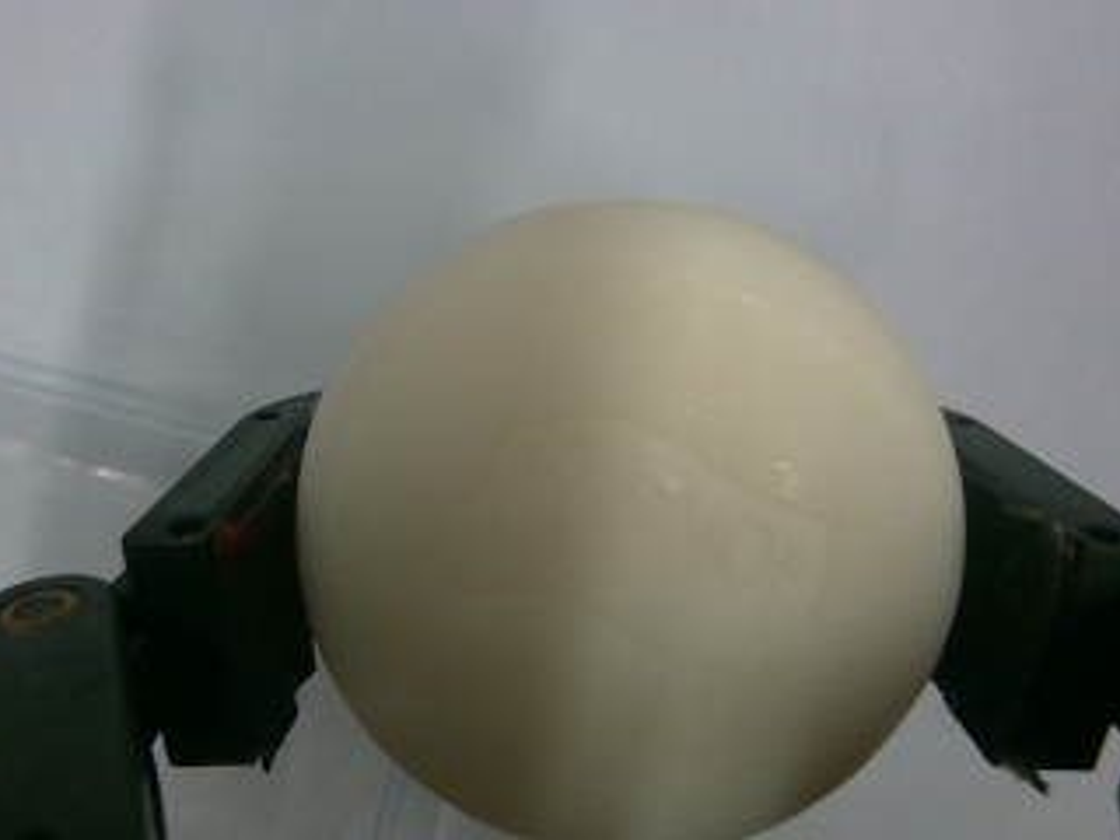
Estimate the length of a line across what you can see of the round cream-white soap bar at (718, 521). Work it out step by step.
Physical size ≈ 6.4 cm
Endpoints: (299, 521), (960, 521)
Size in the image = 960 - 299 = 661 px
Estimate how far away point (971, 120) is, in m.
0.130
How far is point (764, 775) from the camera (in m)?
0.068
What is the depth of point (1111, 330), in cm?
13.1
